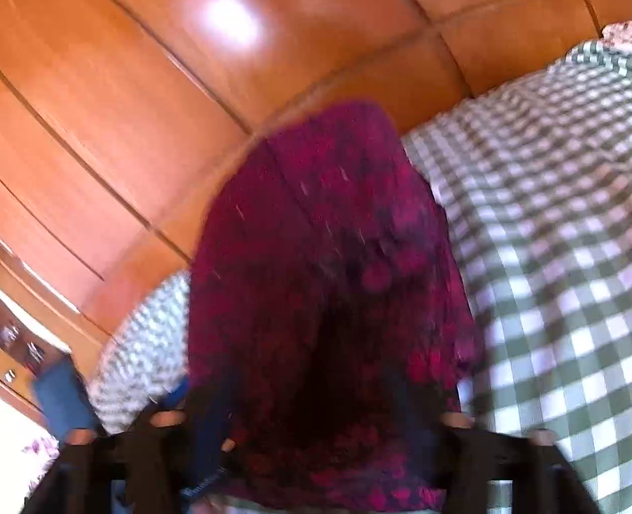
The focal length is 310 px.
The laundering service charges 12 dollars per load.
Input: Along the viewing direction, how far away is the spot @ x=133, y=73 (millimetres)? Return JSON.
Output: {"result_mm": 488}
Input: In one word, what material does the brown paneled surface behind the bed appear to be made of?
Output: Wood
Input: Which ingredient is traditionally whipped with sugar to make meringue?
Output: Egg whites
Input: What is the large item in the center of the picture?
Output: A dark red patterned cloth
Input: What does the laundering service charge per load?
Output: 12 dollars
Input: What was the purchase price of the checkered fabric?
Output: The photo cannot show that.
